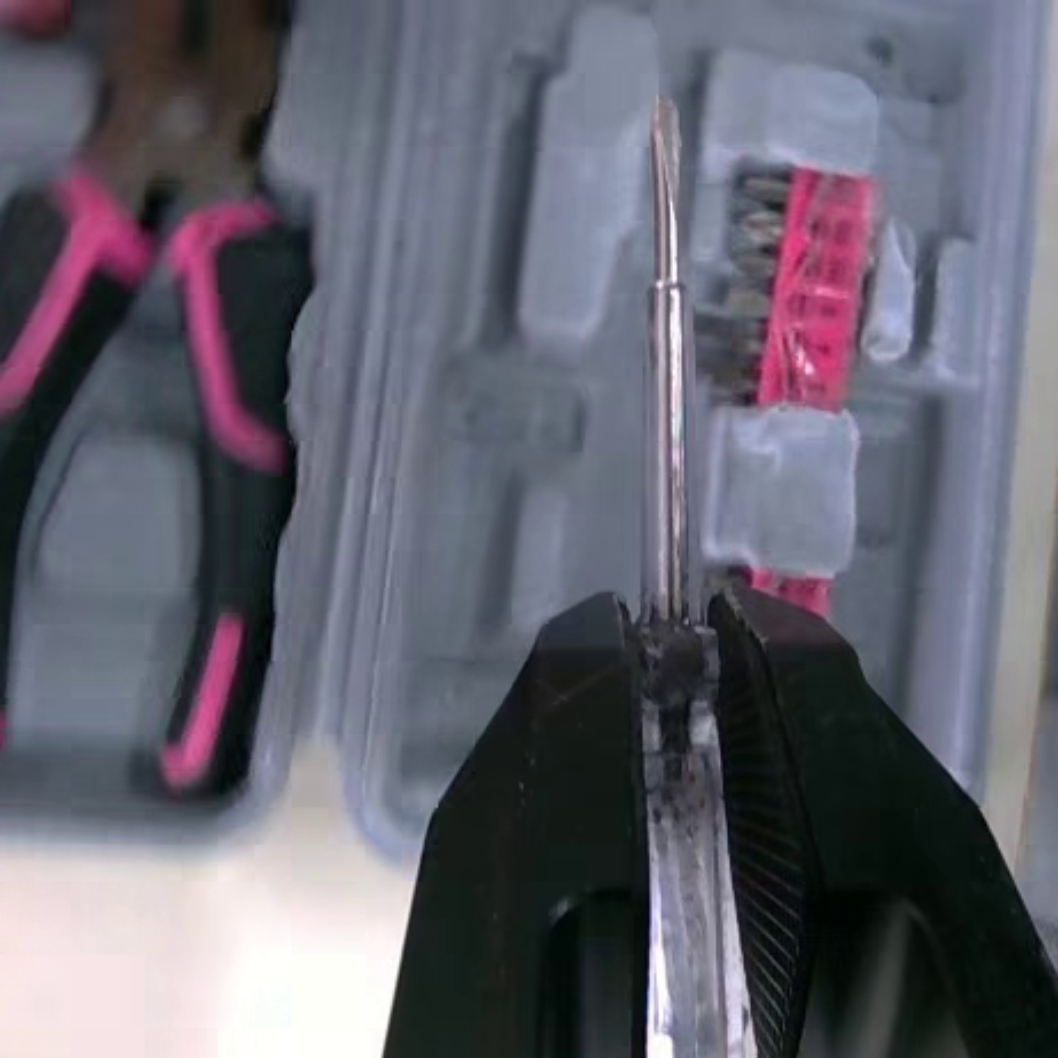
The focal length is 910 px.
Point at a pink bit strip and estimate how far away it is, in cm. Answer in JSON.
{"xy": [109, 242], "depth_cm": 14.7}
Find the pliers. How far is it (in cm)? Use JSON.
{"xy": [168, 159], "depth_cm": 15.1}
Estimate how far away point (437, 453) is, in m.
0.166
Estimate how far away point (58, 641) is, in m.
0.151
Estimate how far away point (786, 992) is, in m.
0.062
